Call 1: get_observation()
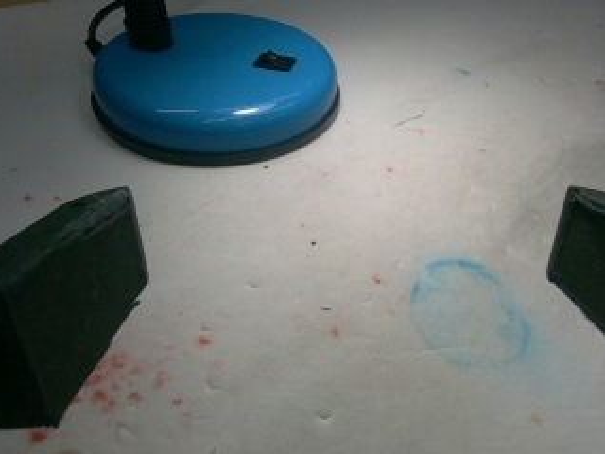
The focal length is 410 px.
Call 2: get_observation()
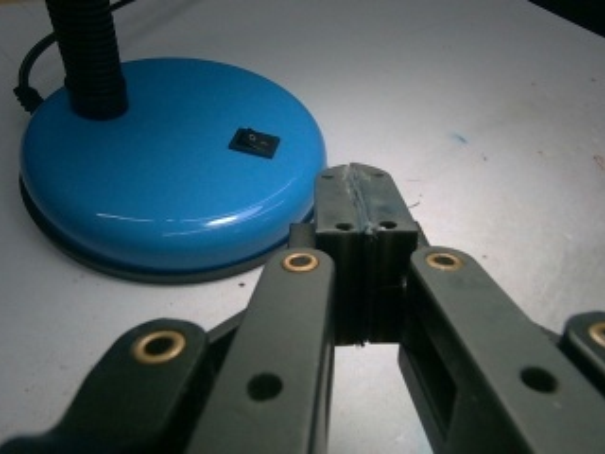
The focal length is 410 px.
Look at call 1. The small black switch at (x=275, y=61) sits 9.2 in from the camera.
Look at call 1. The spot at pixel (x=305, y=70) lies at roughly 9.2 in from the camera.
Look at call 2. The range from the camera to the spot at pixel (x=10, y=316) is 6.2 in.
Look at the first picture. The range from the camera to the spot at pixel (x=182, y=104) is 8.1 in.
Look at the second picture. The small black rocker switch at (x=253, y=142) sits 7.8 in from the camera.
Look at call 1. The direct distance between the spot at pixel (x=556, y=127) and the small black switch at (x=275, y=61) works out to 7.1 in.
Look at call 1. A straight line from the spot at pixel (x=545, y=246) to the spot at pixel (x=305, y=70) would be 6.2 in long.
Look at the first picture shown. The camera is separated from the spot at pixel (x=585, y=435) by 4.9 in.
